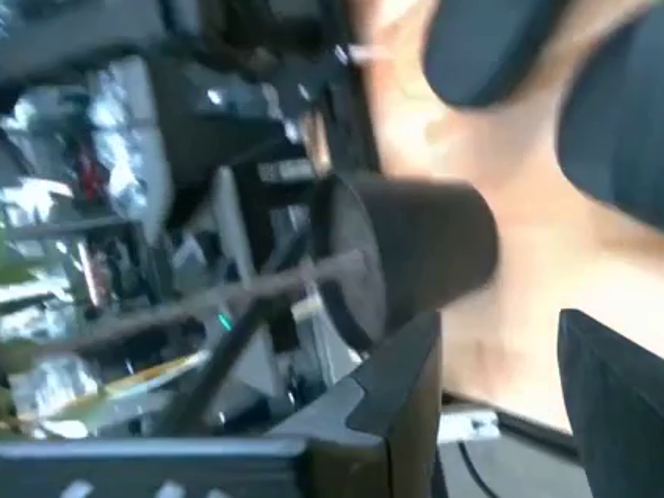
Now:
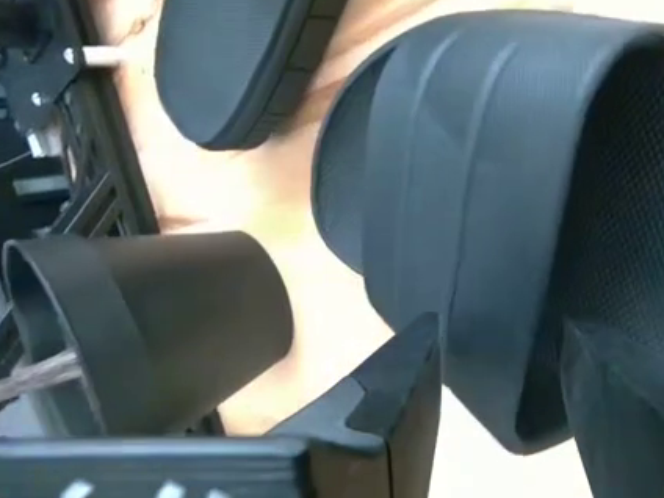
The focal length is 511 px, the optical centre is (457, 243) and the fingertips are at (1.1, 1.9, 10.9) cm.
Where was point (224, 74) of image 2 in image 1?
[482, 48]
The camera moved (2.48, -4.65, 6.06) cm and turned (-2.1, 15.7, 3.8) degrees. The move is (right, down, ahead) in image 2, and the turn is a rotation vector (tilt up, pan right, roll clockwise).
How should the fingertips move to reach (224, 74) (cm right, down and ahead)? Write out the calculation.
In image 1: (482, 48)
Lens distortion: small
With the camera's turn undone = (482, 48) rotated by (2.1, -15.7, -3.8) degrees = (325, 24)
Shift in x = 325 - 224 = 101 px
Pixels from centre = 325 - 457 = -132 px
Depth = (focal length · move right - pixels from centre · move ahead) / shift = (511 · 2.48 - (-132) · 6.06) / 101 = (1267.28 - (-799.92)) / 101 = 2067.2 / 101 = 20.5 cm
Right of the camera = (x - centre x) · depth / focal length = (224 - 457) · 20.5 / 511 = -9.3 cm
Down from the camera = (y - centre y) · depth / focal length = (74 - 243) · 20.5 / 511 = -6.8 cm
From the fingertips = (right, down, depth) - fingertips = (-9.3, -6.8, 20.5) - (1.1, 1.9, 10.9) = (-10.4, -8.7, 9.6) cm
Would the fingertips close on that exact spot? no
